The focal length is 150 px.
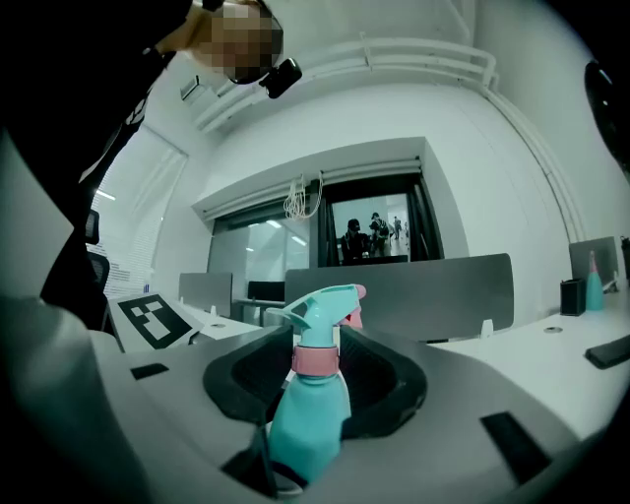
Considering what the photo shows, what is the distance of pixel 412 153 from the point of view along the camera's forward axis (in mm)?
752

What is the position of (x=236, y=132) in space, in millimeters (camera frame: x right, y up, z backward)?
(-992, 1517, -1427)

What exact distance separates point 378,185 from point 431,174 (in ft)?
1.244

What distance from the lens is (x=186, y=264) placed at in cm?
126.6

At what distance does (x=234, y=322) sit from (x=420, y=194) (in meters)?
1.320

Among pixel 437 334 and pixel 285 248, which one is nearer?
pixel 437 334

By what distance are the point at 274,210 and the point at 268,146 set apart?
23.65 inches

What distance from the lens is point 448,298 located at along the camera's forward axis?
1.095 feet

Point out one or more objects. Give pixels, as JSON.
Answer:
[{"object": "pink collar", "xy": [316, 359]}]

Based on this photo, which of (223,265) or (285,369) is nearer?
(285,369)

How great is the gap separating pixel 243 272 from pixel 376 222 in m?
1.398

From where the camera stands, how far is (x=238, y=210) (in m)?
1.307

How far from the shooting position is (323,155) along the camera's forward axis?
85.3 cm

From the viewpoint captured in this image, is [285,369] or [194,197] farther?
[194,197]

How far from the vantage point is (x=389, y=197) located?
1.112 meters

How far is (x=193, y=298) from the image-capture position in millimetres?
837

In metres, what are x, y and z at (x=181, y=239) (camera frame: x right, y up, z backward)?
(-1.377, 0.144, -1.219)

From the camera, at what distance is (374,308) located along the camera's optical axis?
416 mm
